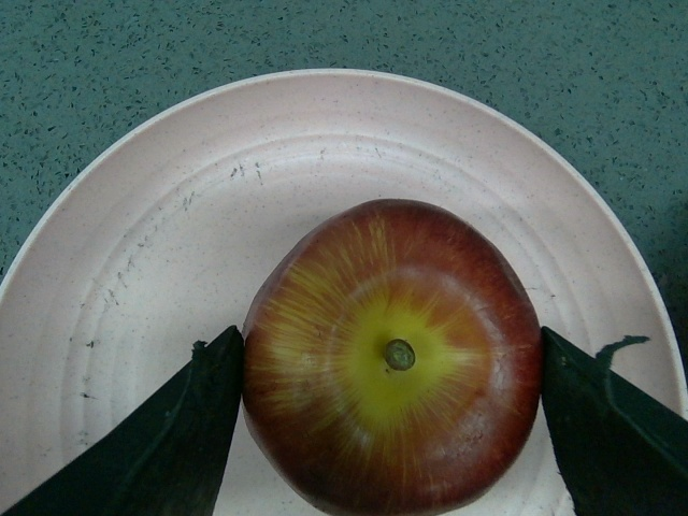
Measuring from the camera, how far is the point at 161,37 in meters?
0.20

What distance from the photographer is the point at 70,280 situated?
0.15m

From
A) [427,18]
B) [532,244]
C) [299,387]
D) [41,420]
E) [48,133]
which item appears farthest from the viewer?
[427,18]

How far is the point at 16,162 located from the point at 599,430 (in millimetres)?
225

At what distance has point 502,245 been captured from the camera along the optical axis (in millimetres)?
168

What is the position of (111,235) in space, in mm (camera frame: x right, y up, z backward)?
(-85, 11, -156)

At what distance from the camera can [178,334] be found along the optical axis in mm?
157

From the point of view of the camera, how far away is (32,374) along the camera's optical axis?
14.1 centimetres

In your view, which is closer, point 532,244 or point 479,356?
point 479,356

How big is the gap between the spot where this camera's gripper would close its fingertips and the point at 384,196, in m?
0.08

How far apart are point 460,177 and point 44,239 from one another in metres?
0.15

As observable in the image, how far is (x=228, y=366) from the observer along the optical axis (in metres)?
0.09

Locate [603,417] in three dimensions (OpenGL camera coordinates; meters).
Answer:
(0.046, -0.027, -0.076)

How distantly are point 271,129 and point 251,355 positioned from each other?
10.4 cm

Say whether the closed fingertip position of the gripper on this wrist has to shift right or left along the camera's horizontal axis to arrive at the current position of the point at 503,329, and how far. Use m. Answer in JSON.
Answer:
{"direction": "right", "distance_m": 0.024}

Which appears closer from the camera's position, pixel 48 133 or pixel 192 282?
pixel 192 282

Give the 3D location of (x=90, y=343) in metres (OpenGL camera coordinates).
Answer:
(-0.090, -0.028, -0.152)

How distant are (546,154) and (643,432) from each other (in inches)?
4.32

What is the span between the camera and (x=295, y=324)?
90 mm

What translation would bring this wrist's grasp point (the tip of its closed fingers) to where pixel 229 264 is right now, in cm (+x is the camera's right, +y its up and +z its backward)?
(-5.4, 1.8, -6.2)

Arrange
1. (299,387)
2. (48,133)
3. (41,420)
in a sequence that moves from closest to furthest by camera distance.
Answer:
1. (299,387)
2. (41,420)
3. (48,133)

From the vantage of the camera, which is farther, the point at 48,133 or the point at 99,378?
the point at 48,133

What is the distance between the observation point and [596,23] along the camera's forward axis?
21.0 cm

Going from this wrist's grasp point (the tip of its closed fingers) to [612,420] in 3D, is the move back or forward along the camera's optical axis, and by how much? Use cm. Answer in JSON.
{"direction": "back", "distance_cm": 2.8}

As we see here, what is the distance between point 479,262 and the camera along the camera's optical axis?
0.09 meters

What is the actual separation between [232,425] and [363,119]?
0.406 ft

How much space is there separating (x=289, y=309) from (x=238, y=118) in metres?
0.10
